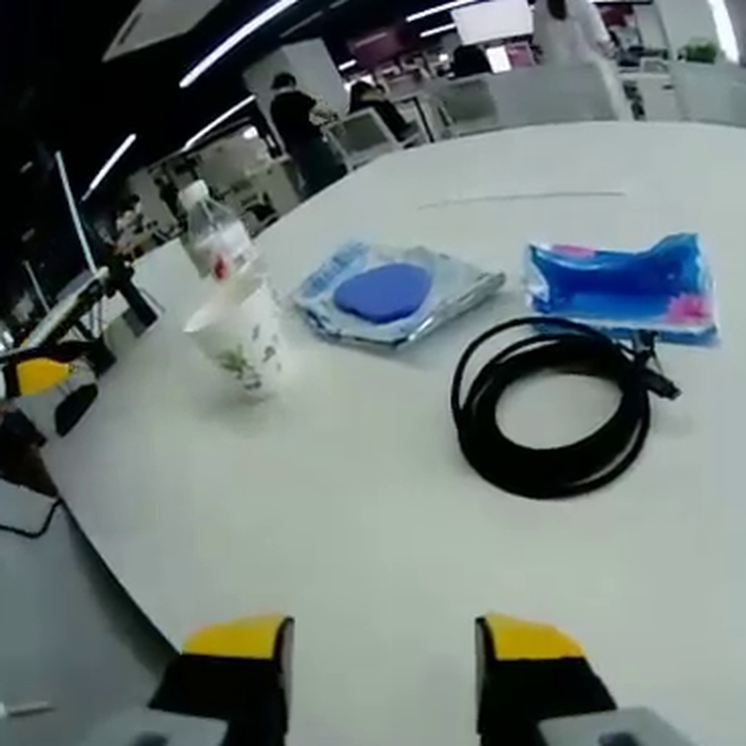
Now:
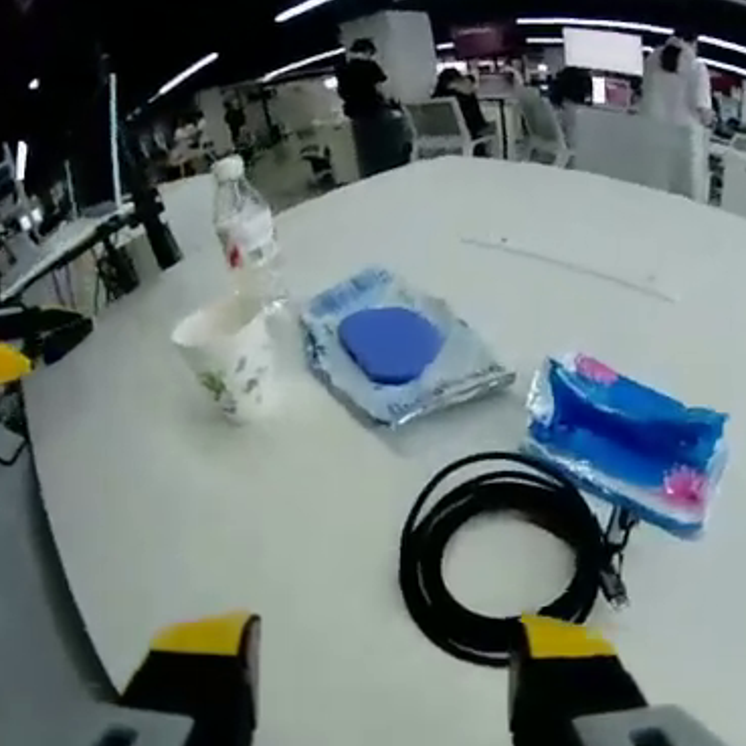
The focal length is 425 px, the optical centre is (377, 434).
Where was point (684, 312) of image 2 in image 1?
[635, 197]
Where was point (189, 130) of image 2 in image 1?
[128, 217]
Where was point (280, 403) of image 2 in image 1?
[298, 370]
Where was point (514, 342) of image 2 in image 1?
[495, 258]
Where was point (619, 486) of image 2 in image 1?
[629, 323]
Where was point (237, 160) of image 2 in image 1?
[200, 185]
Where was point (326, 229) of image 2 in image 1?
[293, 241]
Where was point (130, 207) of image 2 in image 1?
[105, 271]
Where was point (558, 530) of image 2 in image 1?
[592, 371]
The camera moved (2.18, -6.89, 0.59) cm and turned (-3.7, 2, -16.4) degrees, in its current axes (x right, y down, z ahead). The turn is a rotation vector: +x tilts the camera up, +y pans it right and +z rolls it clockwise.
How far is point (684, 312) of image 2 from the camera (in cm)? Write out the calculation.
In image 1: (635, 197)
Lens distortion: too large to triangulate
Depth by eye ~ 34.4 cm
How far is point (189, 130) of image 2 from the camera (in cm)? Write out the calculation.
In image 1: (128, 217)
Lens distortion: too large to triangulate
Depth by eye ~ 397.9 cm
